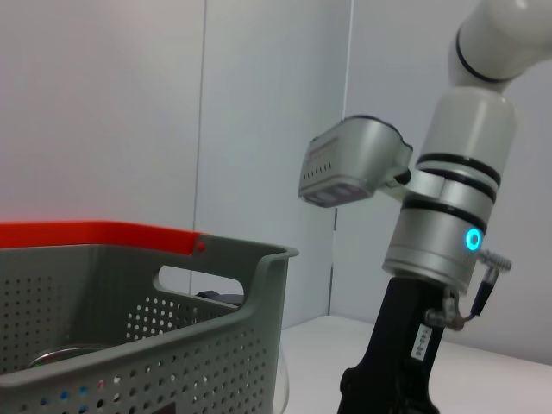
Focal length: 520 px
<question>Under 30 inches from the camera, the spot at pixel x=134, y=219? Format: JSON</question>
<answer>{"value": true}</answer>
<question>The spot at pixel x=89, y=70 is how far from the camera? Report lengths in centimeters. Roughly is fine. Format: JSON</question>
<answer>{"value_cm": 54}</answer>
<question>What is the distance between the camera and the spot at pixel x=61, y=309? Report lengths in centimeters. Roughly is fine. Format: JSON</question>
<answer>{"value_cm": 53}</answer>
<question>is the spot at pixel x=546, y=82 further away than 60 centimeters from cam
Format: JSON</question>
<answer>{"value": true}</answer>
